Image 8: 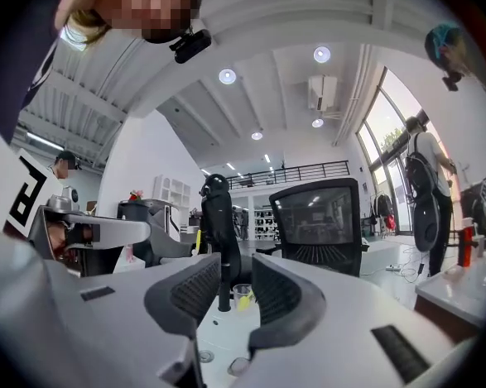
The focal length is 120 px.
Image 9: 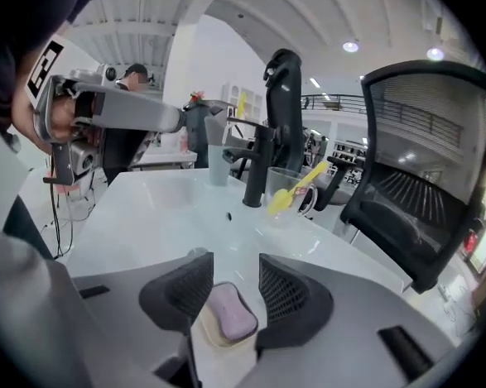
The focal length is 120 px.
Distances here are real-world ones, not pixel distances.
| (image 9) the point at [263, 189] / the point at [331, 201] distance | 0.6 m |
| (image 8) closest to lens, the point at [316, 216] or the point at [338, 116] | The point at [316, 216] |
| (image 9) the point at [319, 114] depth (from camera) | 4.5 m |
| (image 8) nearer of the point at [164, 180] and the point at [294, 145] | The point at [164, 180] |
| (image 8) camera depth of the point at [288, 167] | 6.0 m |
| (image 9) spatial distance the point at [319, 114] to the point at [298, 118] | 6.1 m |
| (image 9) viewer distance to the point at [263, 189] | 0.3 m |
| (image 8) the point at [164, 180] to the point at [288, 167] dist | 5.5 m |
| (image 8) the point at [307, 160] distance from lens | 5.8 m |
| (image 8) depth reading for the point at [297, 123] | 5.8 m |
